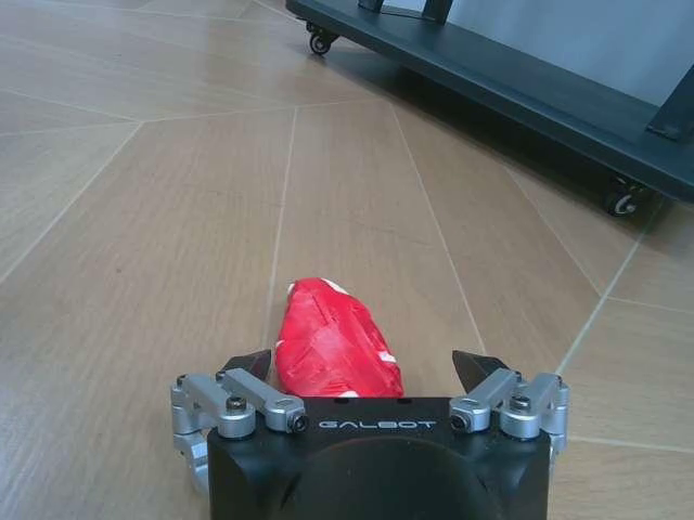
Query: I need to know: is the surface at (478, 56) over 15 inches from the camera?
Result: yes
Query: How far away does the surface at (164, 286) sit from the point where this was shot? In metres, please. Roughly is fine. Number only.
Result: 0.25
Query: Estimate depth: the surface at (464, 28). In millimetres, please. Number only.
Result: 940
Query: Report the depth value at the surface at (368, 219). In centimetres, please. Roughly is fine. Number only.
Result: 37
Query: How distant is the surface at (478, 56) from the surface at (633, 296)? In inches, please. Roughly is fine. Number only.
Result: 18
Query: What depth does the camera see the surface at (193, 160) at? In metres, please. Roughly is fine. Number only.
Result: 0.37
